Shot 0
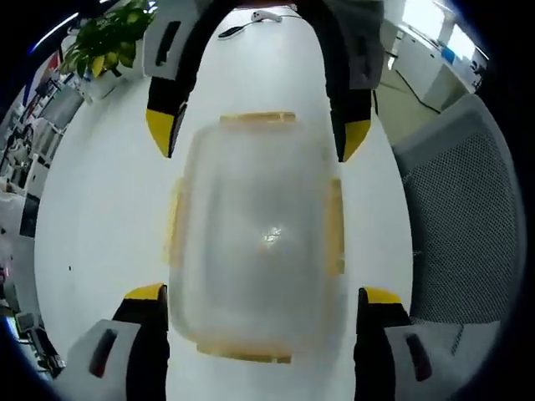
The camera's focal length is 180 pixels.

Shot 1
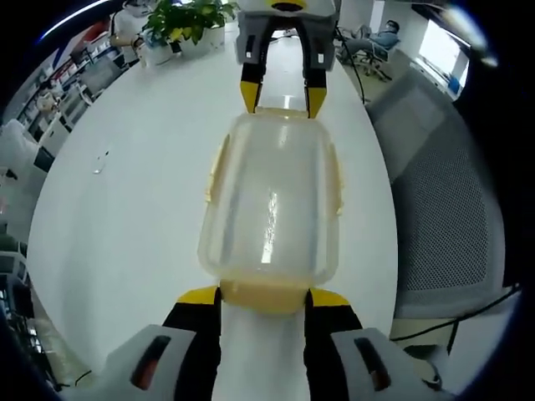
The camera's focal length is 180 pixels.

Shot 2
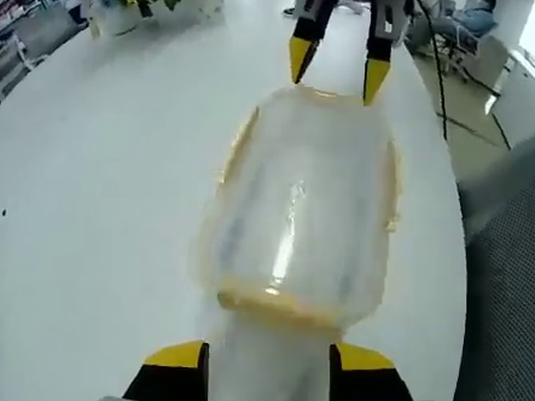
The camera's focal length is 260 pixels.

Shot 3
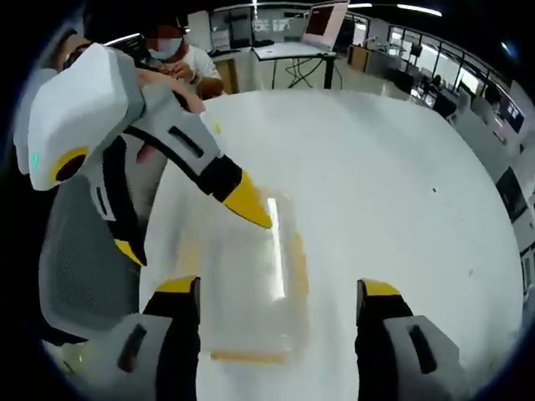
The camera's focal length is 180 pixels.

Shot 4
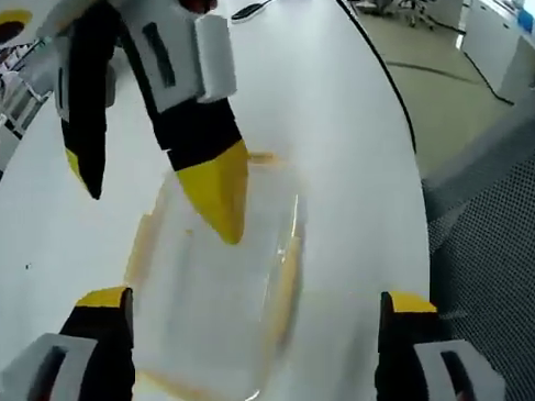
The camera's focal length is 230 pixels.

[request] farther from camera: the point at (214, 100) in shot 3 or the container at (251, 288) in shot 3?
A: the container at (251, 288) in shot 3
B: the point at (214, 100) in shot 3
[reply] B: the point at (214, 100) in shot 3
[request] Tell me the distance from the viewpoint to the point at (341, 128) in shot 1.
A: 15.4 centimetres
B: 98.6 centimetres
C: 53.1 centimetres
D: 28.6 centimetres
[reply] D: 28.6 centimetres
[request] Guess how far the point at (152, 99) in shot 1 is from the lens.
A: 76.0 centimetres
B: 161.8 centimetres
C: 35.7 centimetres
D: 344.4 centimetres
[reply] C: 35.7 centimetres
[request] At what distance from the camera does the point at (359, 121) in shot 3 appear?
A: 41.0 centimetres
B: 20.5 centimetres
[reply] A: 41.0 centimetres
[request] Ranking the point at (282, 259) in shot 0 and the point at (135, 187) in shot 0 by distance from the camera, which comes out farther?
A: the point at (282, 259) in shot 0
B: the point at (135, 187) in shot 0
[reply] B: the point at (135, 187) in shot 0
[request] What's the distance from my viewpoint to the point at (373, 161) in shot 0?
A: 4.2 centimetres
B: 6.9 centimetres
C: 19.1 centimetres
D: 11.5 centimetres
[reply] C: 19.1 centimetres
